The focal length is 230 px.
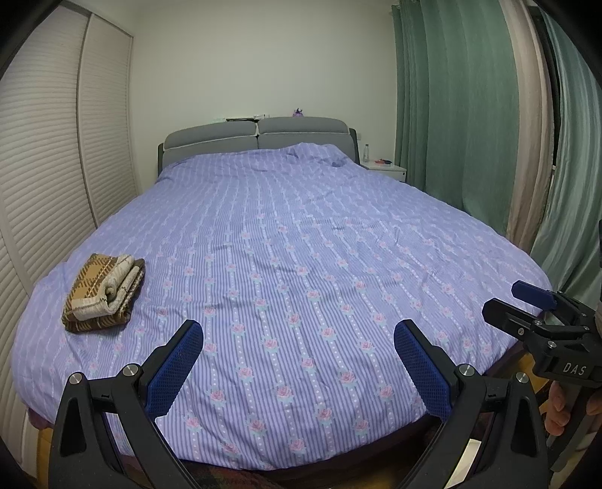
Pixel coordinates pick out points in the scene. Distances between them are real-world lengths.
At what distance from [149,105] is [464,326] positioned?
9.112ft

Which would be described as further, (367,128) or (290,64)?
(367,128)

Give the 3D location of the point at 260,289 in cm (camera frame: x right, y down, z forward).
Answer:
(-7.2, 6.0, 43.2)

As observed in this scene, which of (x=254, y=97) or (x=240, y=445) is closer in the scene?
(x=240, y=445)

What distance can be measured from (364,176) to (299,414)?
1197mm

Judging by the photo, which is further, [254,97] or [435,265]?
[254,97]

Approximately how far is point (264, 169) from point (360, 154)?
1435 millimetres

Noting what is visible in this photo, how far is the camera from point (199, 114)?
71.05 inches

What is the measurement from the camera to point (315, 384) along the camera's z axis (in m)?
0.29

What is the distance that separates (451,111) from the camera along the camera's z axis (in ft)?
4.25

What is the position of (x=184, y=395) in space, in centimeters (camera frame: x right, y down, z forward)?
(-16.5, 19.9, 26.1)

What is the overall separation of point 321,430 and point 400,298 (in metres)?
0.27

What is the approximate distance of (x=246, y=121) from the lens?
1819 millimetres

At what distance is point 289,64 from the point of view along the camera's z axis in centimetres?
171.1

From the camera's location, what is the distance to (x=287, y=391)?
28.4cm

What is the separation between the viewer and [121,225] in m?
0.71

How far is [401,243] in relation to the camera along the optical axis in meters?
0.56

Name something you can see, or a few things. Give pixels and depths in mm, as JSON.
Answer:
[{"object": "bed", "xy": [301, 263], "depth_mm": 488}]
